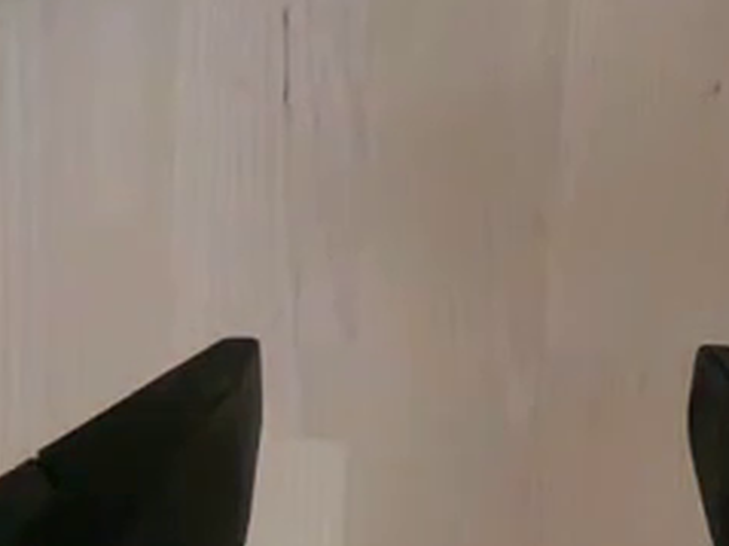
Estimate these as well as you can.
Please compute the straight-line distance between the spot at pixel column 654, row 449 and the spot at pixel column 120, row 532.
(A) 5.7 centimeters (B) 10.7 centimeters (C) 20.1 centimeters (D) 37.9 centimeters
C
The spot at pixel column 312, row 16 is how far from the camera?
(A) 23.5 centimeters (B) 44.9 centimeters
A
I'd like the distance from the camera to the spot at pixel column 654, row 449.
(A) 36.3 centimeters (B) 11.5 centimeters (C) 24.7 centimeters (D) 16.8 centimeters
C
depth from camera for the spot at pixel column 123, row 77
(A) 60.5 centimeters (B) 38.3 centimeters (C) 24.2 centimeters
C
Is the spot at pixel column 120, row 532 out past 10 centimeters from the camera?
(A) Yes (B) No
B
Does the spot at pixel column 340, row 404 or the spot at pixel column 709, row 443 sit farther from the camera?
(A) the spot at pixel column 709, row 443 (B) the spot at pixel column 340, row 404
B
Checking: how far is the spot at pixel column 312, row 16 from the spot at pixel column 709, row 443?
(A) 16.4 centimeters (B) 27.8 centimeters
A
